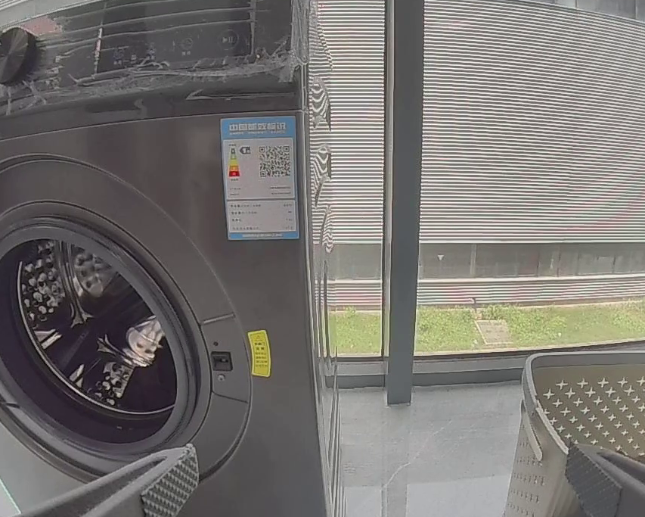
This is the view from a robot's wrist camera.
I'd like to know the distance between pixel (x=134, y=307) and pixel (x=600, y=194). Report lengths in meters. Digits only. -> 1.166
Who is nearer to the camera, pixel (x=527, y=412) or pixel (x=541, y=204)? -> pixel (x=527, y=412)
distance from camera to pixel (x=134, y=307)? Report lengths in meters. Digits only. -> 0.481
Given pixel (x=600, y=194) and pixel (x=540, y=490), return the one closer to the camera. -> pixel (x=540, y=490)
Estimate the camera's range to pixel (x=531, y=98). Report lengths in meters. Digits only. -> 0.897
